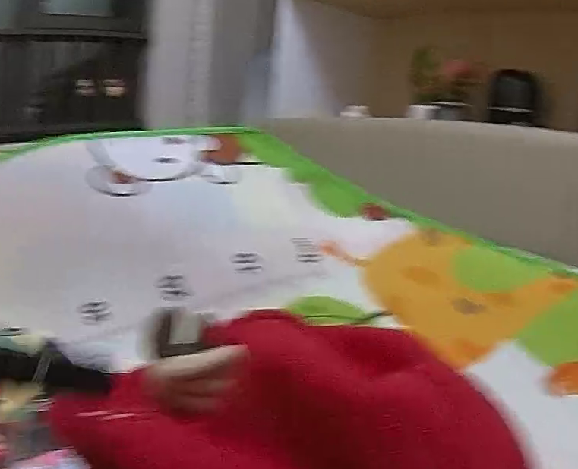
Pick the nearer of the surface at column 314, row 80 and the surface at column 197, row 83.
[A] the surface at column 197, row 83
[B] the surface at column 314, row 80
B

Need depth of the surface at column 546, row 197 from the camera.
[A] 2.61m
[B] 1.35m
B

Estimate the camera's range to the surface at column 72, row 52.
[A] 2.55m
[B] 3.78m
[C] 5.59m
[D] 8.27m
A

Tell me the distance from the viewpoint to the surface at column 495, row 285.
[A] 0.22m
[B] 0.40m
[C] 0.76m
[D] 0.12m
C

